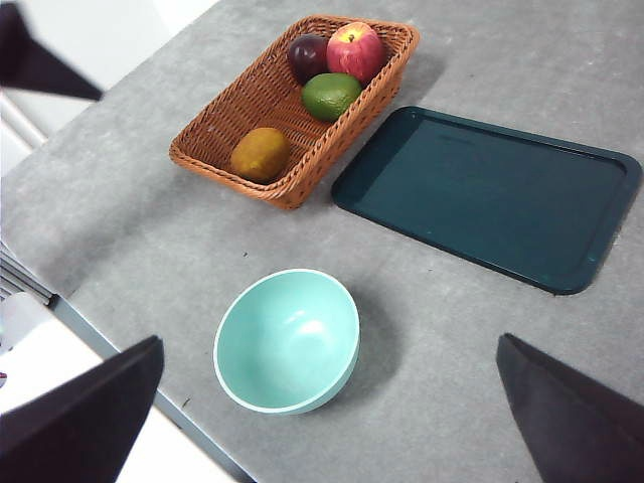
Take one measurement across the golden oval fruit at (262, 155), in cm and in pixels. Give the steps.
Physical span ≈ 5.8 cm
Opposite edges: (240, 141), (283, 169)
Apparent span = √((283 - 240)² + (169 - 141)²) = 51 px
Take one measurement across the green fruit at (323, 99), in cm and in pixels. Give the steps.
Physical span ≈ 6.3 cm
Opposite edges: (309, 113), (349, 74)
Apparent span = √((349 - 309)² + (113 - 74)²) = 56 px
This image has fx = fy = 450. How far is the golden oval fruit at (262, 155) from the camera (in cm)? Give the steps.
Depth = focal length × physical span / apparent span = 450 × 5.8 / 51 = 51.2 cm
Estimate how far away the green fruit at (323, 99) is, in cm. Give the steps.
Depth = focal length × physical span / apparent span = 450 × 6.3 / 56 = 50.6 cm
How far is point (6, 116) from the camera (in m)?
1.274
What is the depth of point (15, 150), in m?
1.327
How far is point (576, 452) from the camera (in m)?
0.090
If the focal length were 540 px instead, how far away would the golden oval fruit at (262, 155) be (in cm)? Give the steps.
Depth = focal length × physical span / apparent span = 540 × 5.8 / 51 = 61.4 cm
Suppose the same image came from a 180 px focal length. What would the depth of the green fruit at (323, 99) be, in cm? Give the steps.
Depth = focal length × physical span / apparent span = 180 × 6.3 / 56 = 20.2 cm
